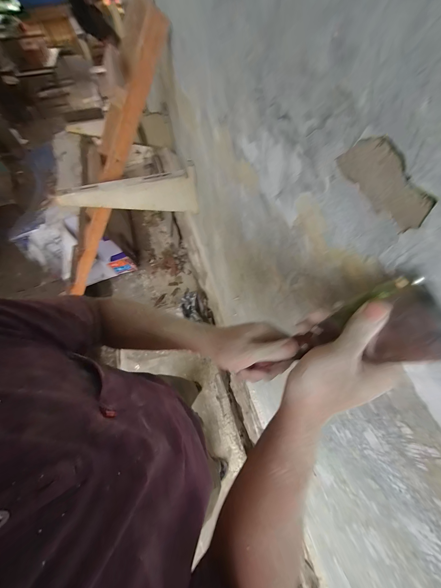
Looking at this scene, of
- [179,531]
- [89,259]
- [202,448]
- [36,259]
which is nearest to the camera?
[179,531]

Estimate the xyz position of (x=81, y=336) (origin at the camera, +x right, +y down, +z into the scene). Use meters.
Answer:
(-0.177, 0.054, 0.266)

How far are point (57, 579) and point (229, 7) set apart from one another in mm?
615

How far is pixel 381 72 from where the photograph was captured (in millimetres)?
141

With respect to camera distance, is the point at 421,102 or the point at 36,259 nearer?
the point at 421,102

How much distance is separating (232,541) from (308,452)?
12.3 cm

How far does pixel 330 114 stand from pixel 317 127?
0.67 inches

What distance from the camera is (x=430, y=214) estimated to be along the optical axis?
0.14 meters

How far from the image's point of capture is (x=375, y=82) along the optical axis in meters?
0.15

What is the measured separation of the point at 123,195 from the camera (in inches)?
34.59

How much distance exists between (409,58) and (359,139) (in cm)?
4.5

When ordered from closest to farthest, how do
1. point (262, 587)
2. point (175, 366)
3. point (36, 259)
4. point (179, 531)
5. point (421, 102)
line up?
point (421, 102), point (262, 587), point (179, 531), point (175, 366), point (36, 259)

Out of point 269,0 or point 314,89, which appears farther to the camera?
point 269,0

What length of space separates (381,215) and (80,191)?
1025 millimetres

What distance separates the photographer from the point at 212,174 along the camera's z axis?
1.975ft

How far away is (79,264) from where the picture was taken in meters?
1.27

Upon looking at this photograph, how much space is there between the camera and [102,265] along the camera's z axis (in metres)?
2.46

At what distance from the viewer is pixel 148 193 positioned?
89.9cm

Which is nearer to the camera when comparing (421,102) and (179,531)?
(421,102)

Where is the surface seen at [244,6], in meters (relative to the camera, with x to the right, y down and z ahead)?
(0.031, -0.374, 0.271)

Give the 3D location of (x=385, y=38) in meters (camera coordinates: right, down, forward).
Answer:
(0.106, -0.164, 0.134)

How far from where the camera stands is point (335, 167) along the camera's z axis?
0.20 meters

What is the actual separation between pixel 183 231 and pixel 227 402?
71.08 inches
